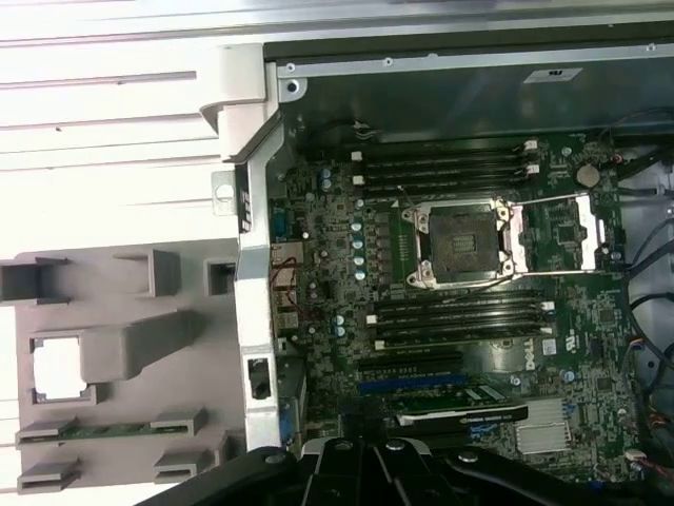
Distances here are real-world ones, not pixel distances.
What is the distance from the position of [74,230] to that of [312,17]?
0.958 ft

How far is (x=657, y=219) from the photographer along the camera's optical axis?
380mm

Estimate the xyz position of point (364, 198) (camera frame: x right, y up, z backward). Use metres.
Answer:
(0.024, 0.051, -0.358)

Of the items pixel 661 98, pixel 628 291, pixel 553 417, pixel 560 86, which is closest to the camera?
pixel 560 86

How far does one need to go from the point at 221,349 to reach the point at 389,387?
5.83 inches

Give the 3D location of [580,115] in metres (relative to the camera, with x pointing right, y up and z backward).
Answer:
(0.195, 0.114, -0.329)

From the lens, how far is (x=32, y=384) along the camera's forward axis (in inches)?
14.12

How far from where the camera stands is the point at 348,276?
0.357 metres

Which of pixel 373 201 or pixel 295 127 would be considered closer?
pixel 295 127

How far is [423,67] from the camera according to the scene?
21.3 cm

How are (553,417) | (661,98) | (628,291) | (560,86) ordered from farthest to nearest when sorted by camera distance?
(628,291) → (553,417) → (661,98) → (560,86)

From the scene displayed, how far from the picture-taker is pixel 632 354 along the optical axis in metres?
0.360

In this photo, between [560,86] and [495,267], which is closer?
[560,86]

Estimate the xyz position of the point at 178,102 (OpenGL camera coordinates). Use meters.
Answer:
(-0.145, 0.142, -0.379)

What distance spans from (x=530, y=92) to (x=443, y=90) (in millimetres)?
69

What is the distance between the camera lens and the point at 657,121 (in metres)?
0.356

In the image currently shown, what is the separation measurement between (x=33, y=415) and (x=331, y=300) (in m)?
0.278

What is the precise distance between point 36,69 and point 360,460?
45.1 cm

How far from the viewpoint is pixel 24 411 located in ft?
1.176

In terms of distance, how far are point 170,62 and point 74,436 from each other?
33.7 centimetres

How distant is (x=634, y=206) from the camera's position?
1.248ft

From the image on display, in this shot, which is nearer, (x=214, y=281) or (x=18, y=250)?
(x=214, y=281)

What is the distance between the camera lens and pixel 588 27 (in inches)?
8.49
